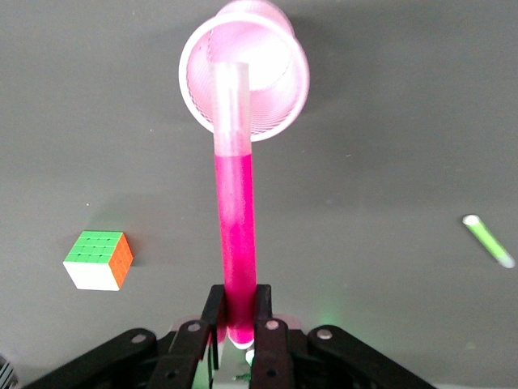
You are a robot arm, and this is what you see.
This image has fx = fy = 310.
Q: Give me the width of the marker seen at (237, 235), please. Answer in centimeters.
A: 1.5 cm
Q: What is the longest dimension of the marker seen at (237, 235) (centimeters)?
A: 12.4 cm
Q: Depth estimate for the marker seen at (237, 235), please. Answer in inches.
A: 5.3 in
